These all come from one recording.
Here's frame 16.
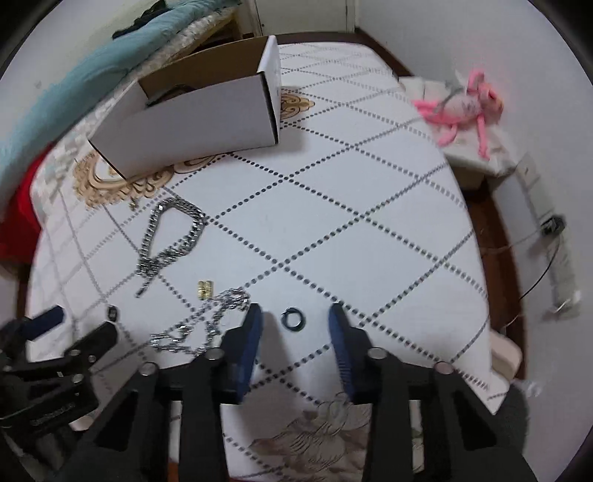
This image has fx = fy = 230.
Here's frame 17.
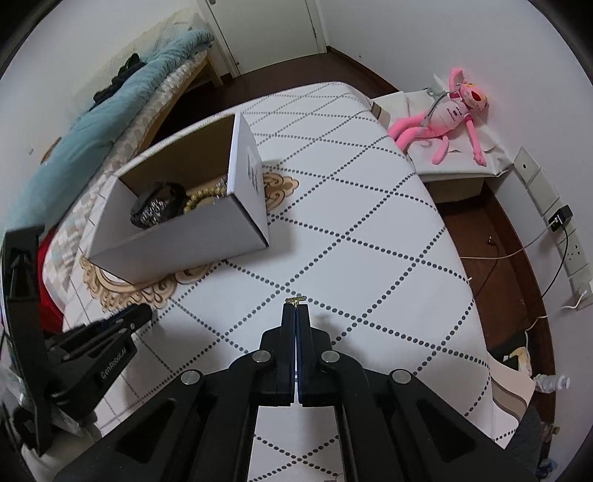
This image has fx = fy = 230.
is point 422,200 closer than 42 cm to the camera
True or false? True.
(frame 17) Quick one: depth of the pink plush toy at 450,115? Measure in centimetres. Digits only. 44.6
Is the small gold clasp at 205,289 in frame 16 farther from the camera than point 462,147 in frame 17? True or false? False.
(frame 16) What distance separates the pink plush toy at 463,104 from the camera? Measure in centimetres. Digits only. 41.8
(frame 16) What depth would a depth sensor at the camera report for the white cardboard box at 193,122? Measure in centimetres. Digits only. 14.2
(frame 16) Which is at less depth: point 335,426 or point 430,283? point 335,426
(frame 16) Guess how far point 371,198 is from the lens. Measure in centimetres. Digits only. 14.8
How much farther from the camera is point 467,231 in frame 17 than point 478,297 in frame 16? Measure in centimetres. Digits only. 44.2
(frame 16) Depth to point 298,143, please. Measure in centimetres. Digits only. 17.4
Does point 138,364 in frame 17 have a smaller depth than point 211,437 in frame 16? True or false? False.
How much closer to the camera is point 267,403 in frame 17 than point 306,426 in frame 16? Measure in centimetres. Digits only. 3.6
